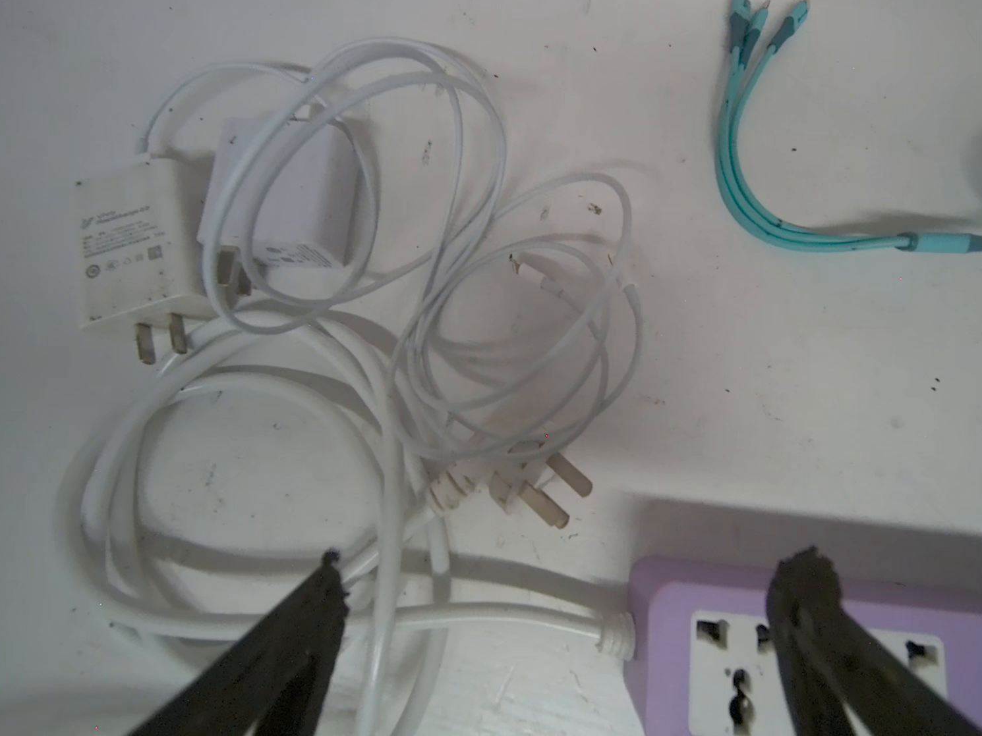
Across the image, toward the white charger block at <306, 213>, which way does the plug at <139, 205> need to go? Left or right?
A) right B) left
A
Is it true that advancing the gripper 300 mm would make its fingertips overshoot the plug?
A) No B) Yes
B
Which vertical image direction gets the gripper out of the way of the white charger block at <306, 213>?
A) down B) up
A
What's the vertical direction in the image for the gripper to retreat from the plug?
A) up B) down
B
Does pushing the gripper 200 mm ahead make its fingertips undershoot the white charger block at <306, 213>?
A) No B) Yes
A
